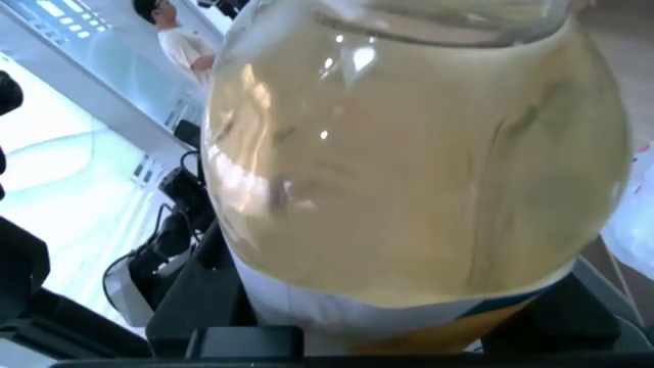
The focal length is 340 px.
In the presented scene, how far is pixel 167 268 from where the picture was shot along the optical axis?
0.612 meters

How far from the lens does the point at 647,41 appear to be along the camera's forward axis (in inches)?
22.77

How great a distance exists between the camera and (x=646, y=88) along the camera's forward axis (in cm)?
53.0

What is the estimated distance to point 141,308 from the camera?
0.589 m

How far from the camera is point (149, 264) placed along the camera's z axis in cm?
60.2

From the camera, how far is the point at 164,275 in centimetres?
61.1

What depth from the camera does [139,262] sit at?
23.54 inches

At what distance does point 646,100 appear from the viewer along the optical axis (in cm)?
51.7

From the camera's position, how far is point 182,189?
0.578 m
